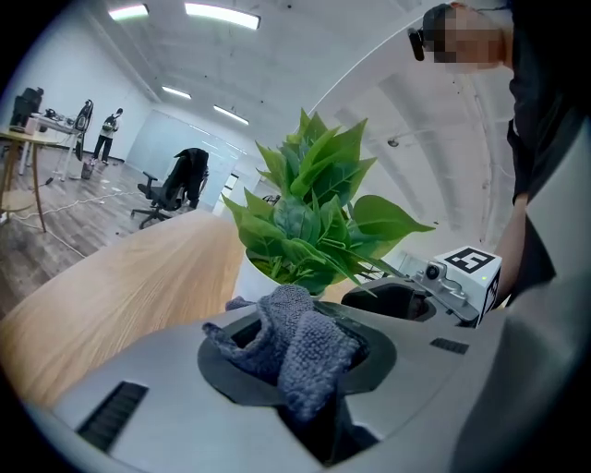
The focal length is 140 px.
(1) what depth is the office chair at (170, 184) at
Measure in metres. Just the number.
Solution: 1.28
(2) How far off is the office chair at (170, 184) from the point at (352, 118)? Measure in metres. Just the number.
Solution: 3.92
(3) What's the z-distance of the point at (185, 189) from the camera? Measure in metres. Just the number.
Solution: 1.55
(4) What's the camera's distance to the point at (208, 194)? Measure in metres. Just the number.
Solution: 4.60
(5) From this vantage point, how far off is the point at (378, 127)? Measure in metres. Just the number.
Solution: 2.50
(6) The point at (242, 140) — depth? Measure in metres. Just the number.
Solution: 4.55
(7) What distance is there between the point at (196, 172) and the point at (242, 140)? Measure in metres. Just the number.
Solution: 4.28
